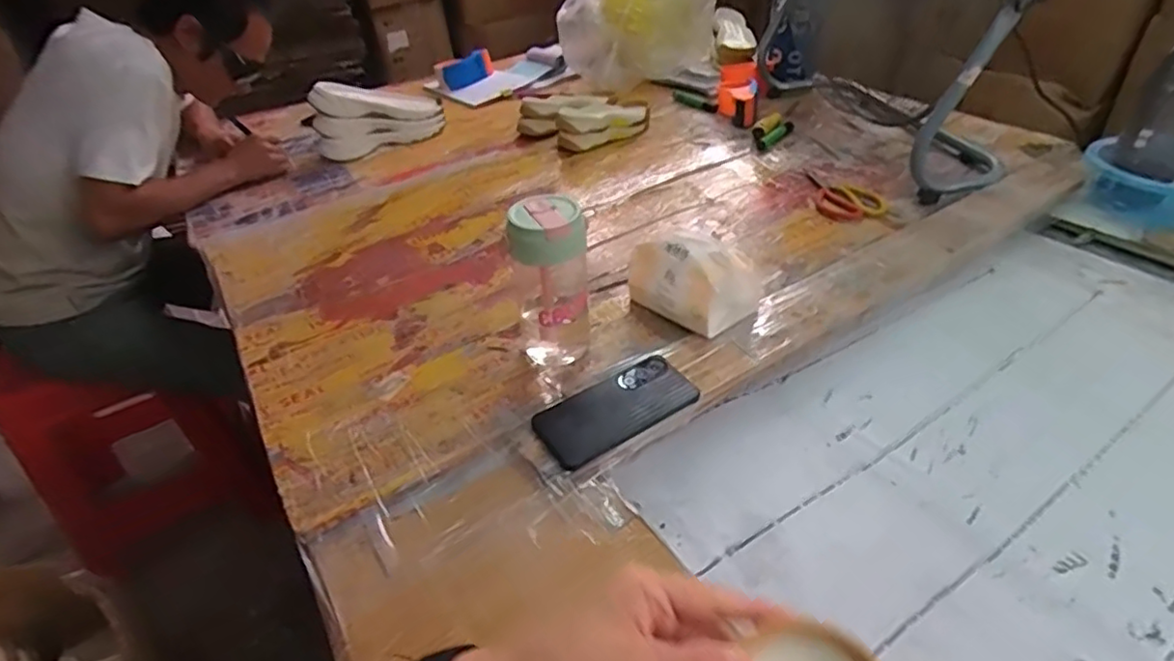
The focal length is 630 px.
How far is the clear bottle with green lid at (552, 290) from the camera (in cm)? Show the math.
Edges: (545, 194), (549, 366)
Actual size across the view ≈ 19.5 cm
Size in pixels = √((549 - 545)² + (366 - 194)²) = 172 px
Distance from the camera = focal length · actual size / size in pixels = 630 · 19.5 / 172 = 71.4 cm
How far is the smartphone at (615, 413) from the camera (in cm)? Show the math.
Edges: (544, 448), (683, 376)
Actual size across the view ≈ 16.4 cm
Size in pixels = √((683 - 544)² + (448 - 376)²) = 157 px
Distance from the camera = focal length · actual size / size in pixels = 630 · 16.4 / 157 = 65.8 cm
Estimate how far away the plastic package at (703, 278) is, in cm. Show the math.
Edges: (634, 248), (757, 310)
Actual size across the view ≈ 17.1 cm
Size in pixels = √((757 - 634)² + (310 - 248)²) = 138 px
Distance from the camera = focal length · actual size / size in pixels = 630 · 17.1 / 138 = 78.1 cm
